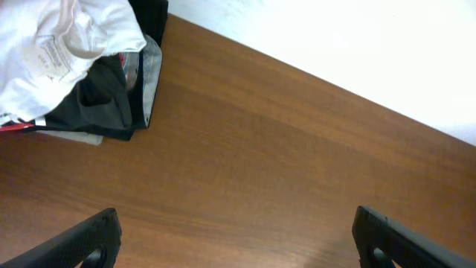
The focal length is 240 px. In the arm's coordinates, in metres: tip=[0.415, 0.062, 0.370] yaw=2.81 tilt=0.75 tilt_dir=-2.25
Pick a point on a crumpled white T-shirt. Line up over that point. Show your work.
Crumpled white T-shirt: at (63, 37)
Where the gripper would land: (175, 197)
Offset right in the picture ≈ -0.166 m
Offset up in the picture ≈ 0.203 m
Picture right, in the arm's axes = (cos(yaw), sin(yaw)) = (cos(2.81), sin(2.81)) = (-0.946, 0.326)
Picture up, in the arm's axes = (-sin(yaw), cos(yaw)) = (-0.326, -0.946)
Move = offset right × picture right + offset up × picture up = -0.166 × (-0.946, 0.326) + 0.203 × (-0.326, -0.946) = (0.091, -0.246) m
New position = tip + move = (0.415, 0.062) + (0.091, -0.246) = (0.506, -0.184) m
Length of the move = √(0.091² + (-0.246)²) = 0.262 m
Already lined up (within 0.02 m)? 0.262 ≥ 0.02, so no
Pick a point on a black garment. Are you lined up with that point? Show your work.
Black garment: at (111, 104)
Where the gripper would land: (175, 197)
Offset right in the picture ≈ -0.104 m
Offset up in the picture ≈ 0.129 m
Picture right, in the arm's axes = (cos(yaw), sin(yaw)) = (cos(2.81), sin(2.81)) = (-0.946, 0.326)
Picture up, in the arm's axes = (-sin(yaw), cos(yaw)) = (-0.326, -0.946)
Move = offset right × picture right + offset up × picture up = -0.104 × (-0.946, 0.326) + 0.129 × (-0.326, -0.946) = (0.056, -0.156) m
New position = tip + move = (0.415, 0.062) + (0.056, -0.156) = (0.471, -0.094) m
Length of the move = √(0.056² + (-0.156)²) = 0.166 m
Lined up (within 0.02 m)? 0.166 ≥ 0.02, so no
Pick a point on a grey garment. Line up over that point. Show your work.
Grey garment: at (152, 74)
Where the gripper would land: (175, 197)
Offset right in the picture ≈ -0.059 m
Offset up in the picture ≈ 0.222 m
Picture right, in the arm's axes = (cos(yaw), sin(yaw)) = (cos(2.81), sin(2.81)) = (-0.946, 0.326)
Picture up, in the arm's axes = (-sin(yaw), cos(yaw)) = (-0.326, -0.946)
Move = offset right × picture right + offset up × picture up = -0.059 × (-0.946, 0.326) + 0.222 × (-0.326, -0.946) = (-0.017, -0.229) m
New position = tip + move = (0.415, 0.062) + (-0.017, -0.229) = (0.398, -0.167) m
Length of the move = √((-0.017)² + (-0.229)²) = 0.230 m
Already lined up (within 0.02 m)? 0.230 ≥ 0.02, so no
